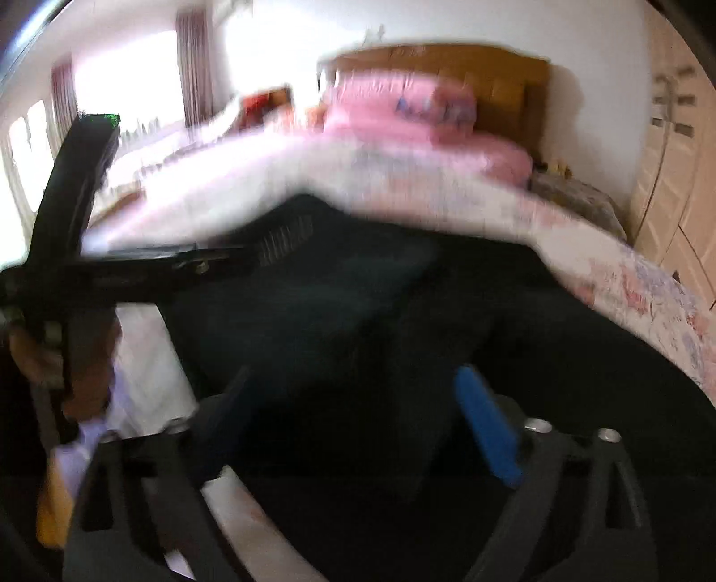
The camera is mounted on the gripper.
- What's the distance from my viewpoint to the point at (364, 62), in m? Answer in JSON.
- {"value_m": 1.453}
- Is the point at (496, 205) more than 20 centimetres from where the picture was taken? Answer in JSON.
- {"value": true}
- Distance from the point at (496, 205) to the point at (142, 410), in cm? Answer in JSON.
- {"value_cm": 50.6}
